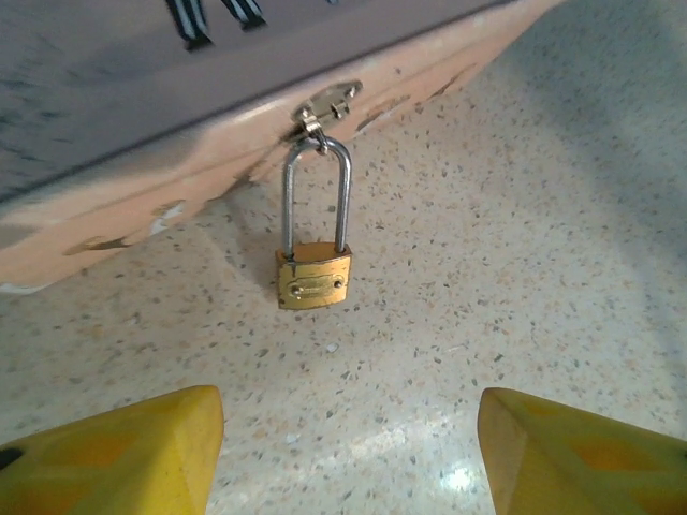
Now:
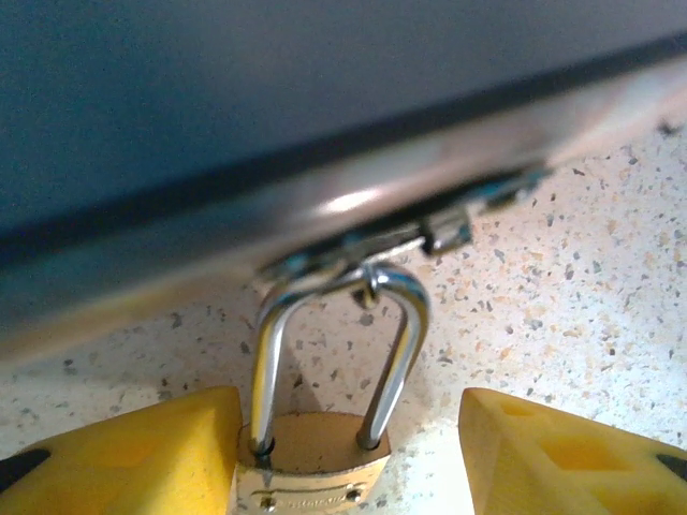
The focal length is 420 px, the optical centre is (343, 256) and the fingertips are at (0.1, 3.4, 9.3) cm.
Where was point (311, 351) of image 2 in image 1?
[304, 228]
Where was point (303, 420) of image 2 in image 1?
[306, 246]
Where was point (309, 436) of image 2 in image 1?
[311, 251]
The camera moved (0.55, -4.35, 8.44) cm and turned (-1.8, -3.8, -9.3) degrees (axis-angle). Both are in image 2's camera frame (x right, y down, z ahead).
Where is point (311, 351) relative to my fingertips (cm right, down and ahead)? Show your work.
Match in image 1: (304, 228)
Lens distortion: small
With the camera's turn undone = (304, 228) rotated by (1.8, 3.8, 9.3) degrees = (338, 211)
Parallax in y = 211 − 351 = -140 px
Pixels from centre = 211 − 256 = -45 px
Depth = (focal length × move down − pixels from centre × move ahead) / parallax = (420 × (-4.35) − (-45) × 8.44) / (-140) = (-1827 − (-379.8)) / (-140) = -1447.2 / (-140) = 10.3 cm
Right of the camera = (x − centre x) × depth / focal length = (311 − 343) × 10.3 / 420 = -0.8 cm
Down from the camera = (y − centre y) × depth / focal length = (351 − 256) × 10.3 / 420 = 2.3 cm
Offset = (right, down, depth) − fingertips = (-0.8, 2.3, 10.3) − (0.1, 3.4, 9.3) = (-0.9, -1.1, 1.0) cm
Between the fingers? maybe
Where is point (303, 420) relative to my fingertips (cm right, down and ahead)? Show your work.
Match in image 1: (306, 246)
Lens distortion: small
With the camera's turn undone = (306, 246) rotated by (1.8, 3.8, 9.3) degrees = (337, 229)
Parallax in y = 229 − 420 = -191 px
Pixels from centre = 229 − 256 = -27 px
Depth = (focal length × move down − pixels from centre × move ahead) / parallax = (420 × (-4.35) − (-27) × 8.44) / (-191) = (-1827 − (-227.88)) / (-191) = -1599.12 / (-191) = 8.4 cm
Right of the camera = (x − centre x) × depth / focal length = (303 − 343) × 8.4 / 420 = -0.8 cm
Down from the camera = (y − centre y) × depth / focal length = (420 − 256) × 8.4 / 420 = 3.3 cm
Offset = (right, down, depth) − fingertips = (-0.8, 3.3, 8.4) − (0.1, 3.4, 9.3) = (-0.9, -0.1, -0.9) cm
Between the fingers? yes
